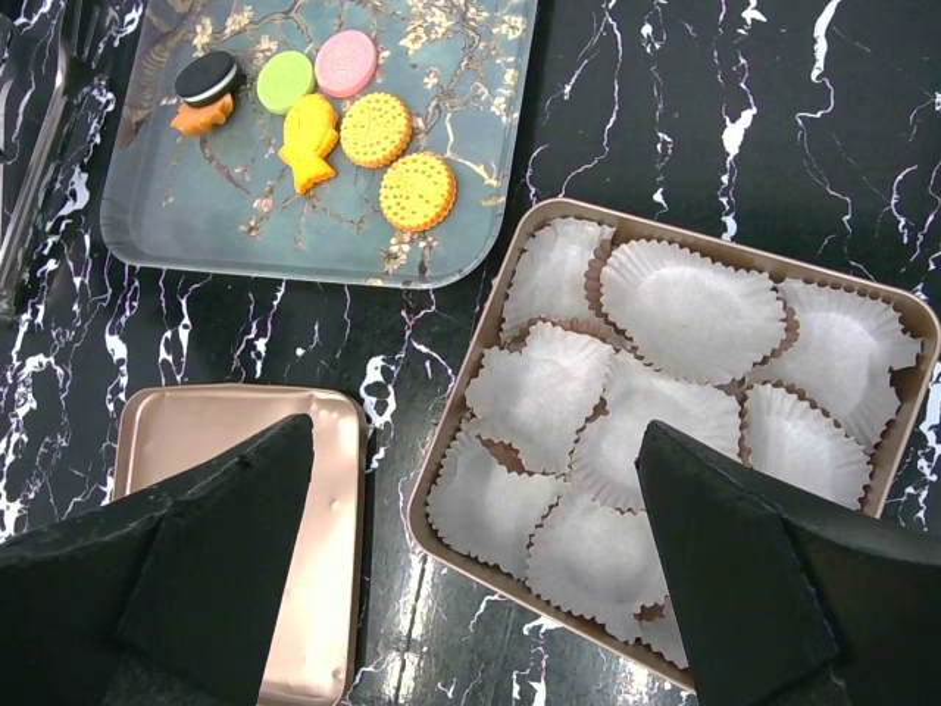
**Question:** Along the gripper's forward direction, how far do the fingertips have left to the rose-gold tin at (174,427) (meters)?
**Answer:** Approx. 0.136 metres

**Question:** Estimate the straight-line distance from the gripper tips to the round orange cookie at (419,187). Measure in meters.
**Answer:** Approx. 0.232 metres

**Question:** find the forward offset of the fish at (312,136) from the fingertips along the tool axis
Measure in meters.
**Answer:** Approx. 0.264 metres

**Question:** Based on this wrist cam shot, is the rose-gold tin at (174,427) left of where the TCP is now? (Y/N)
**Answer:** Y

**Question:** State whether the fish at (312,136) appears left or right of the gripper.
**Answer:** Left

